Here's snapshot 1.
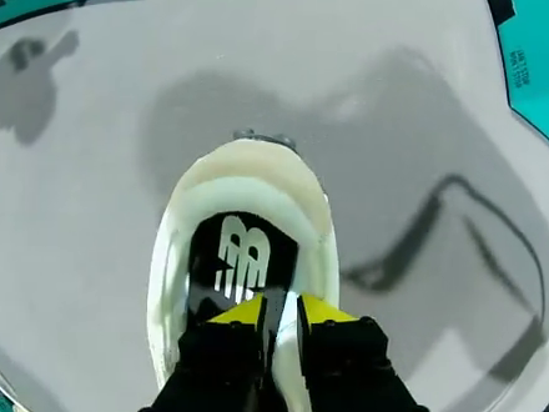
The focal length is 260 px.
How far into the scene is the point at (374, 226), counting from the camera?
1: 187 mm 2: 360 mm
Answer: 1
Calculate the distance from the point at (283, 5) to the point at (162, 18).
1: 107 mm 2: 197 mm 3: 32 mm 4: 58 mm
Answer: 1
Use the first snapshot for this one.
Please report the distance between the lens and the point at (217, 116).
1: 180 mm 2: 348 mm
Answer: 1
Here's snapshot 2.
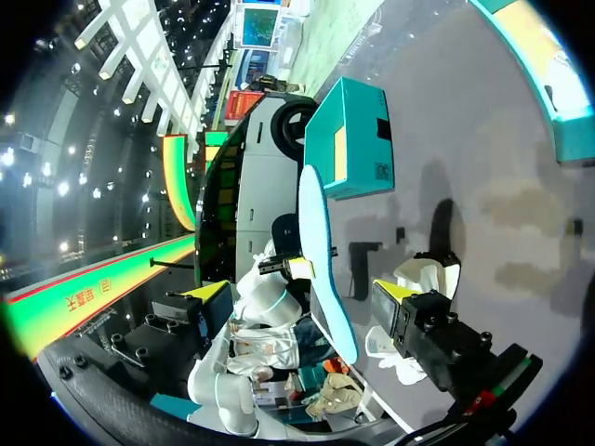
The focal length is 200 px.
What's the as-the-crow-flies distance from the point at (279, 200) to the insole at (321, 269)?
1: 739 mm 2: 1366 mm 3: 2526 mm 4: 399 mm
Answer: 3
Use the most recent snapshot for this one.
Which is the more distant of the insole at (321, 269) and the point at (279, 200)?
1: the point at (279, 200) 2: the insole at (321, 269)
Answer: 1
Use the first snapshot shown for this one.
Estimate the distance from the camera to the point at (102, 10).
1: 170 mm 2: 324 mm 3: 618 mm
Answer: 1
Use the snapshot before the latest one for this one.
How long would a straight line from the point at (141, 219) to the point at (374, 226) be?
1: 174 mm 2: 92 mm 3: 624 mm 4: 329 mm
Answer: 1
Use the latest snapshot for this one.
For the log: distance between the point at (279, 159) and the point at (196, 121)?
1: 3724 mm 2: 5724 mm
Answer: 2
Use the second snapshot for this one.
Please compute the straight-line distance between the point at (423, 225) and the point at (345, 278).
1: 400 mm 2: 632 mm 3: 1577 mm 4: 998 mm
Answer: 1
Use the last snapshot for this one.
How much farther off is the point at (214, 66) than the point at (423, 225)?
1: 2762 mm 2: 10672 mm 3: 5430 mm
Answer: 3
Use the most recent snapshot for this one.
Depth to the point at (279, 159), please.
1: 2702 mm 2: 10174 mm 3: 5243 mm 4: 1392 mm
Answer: 1
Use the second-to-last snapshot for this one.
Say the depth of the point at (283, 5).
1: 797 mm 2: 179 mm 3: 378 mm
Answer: 2
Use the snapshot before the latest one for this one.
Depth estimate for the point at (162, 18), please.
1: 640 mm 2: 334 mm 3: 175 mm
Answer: 3
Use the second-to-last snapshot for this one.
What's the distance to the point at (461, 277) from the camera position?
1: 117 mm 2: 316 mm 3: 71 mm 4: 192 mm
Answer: 4
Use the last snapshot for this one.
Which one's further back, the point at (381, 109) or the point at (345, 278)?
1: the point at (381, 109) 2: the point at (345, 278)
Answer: 2
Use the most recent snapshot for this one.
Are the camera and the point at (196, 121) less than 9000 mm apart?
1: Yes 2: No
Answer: 1
